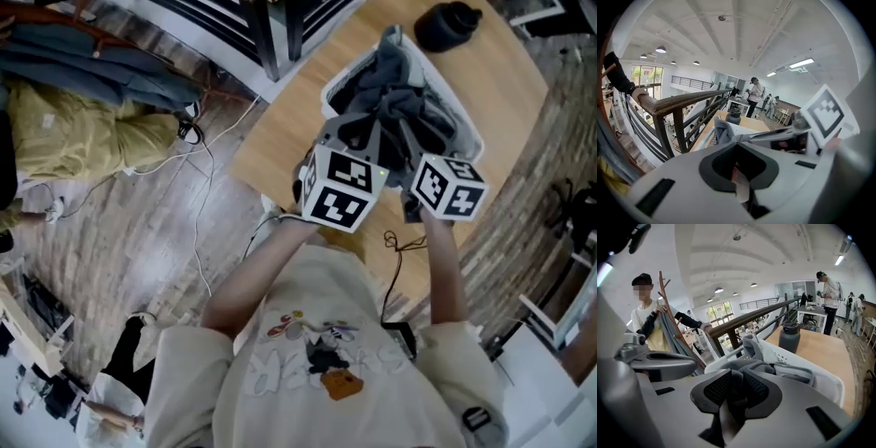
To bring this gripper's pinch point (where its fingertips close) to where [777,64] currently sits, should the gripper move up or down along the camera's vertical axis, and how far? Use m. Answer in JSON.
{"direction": "up", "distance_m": 2.888}

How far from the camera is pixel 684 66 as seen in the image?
4.50 m

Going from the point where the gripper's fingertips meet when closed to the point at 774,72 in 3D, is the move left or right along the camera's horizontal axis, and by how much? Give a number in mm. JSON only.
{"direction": "right", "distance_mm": 2376}

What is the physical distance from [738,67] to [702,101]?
4317mm

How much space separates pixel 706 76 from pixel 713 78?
26.29 inches

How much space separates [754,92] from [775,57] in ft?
8.86

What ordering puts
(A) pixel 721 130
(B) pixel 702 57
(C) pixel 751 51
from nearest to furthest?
(A) pixel 721 130 → (C) pixel 751 51 → (B) pixel 702 57

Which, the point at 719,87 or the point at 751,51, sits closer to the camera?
the point at 751,51

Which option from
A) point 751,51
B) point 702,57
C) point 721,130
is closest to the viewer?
point 721,130

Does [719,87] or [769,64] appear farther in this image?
[719,87]

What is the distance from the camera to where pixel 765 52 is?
258.1 cm

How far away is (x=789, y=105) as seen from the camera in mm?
3369

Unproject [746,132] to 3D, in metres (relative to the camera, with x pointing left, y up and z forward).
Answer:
(-0.055, -0.120, 0.350)

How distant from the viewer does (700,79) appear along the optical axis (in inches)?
208.11

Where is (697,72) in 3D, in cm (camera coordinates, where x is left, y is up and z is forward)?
(348.8, 350.2, 496.7)

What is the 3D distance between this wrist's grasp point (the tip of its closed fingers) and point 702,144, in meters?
0.14

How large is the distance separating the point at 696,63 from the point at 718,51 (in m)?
1.83

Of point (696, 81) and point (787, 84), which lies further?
point (696, 81)

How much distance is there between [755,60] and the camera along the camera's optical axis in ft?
12.01

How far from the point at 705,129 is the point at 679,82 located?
7438 mm

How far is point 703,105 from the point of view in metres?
3.62

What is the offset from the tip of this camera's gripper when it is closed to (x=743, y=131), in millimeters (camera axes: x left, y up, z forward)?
(-35, -61, 241)

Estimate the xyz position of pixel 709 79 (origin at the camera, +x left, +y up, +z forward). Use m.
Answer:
(2.431, 2.800, 5.438)

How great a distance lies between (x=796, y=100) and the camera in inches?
114.60

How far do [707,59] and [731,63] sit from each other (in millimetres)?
2103

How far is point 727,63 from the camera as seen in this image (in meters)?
5.00
